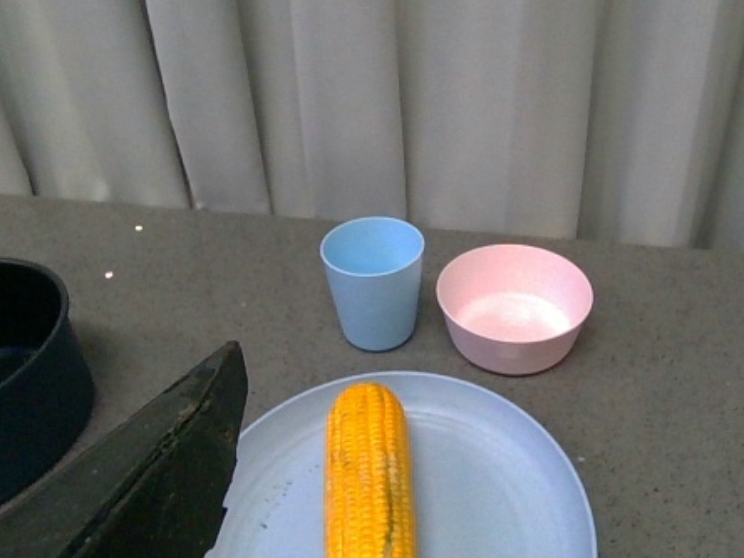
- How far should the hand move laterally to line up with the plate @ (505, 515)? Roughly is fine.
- 2 centimetres to the right
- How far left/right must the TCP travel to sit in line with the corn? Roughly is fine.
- 5 centimetres to the left
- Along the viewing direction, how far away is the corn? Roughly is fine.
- 32 centimetres
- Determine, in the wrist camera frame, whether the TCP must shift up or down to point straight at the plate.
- down
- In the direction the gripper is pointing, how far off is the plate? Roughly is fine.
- 17 centimetres
